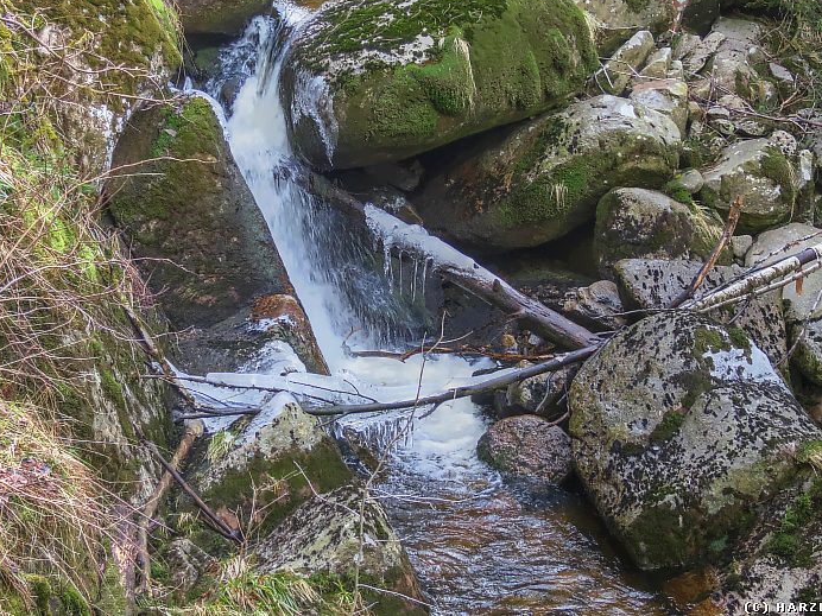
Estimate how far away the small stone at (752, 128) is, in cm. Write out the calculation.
Opposite edges: (734, 127), (770, 129)
True span ≈ 35.6 cm
Span in pixels = √((770 − 734)² + (129 − 127)²) = 36 px
Focal length ≈ 740 px
Distance from the camera = focal length × true span / span in pixels = 740 × 35.6 / 36 = 731.8 cm
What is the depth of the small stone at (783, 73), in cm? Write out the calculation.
Opposite edges: (768, 63), (794, 84)
True span ≈ 38.4 cm
Span in pixels = √((794 − 768)² + (84 − 63)²) = 33 px
Distance from the camera = focal length × true span / span in pixels = 740 × 38.4 / 33 = 861.1 cm
